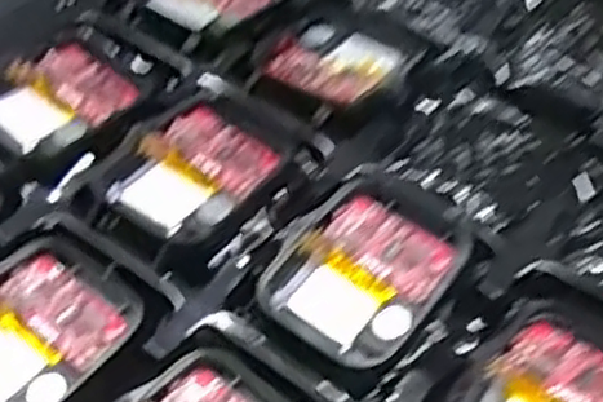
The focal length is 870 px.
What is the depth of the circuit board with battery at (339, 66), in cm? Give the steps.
Edge pixels: (267, 44), (401, 86)
True size: about 4.0 cm
Size in the image = sqrt((401 - 267)^2 + (86 - 44)^2) = 140 px
Distance from the camera = focal length * true size / size in the image = 870 * 4.0 / 140 = 24.9 cm
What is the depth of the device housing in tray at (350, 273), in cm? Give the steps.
Edge pixels: (420, 188), (306, 345)
True size: about 4.5 cm
Size in the image = sqrt((420 - 306)^2 + (345 - 188)^2) = 194 px
Distance from the camera = focal length * true size / size in the image = 870 * 4.5 / 194 = 20.2 cm
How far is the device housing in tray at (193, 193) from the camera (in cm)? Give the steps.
Edge pixels: (244, 110), (119, 241)
True size: about 4.5 cm
Size in the image = sqrt((244 - 119)^2 + (241 - 110)^2) = 181 px
Distance from the camera = focal length * true size / size in the image = 870 * 4.5 / 181 = 21.6 cm
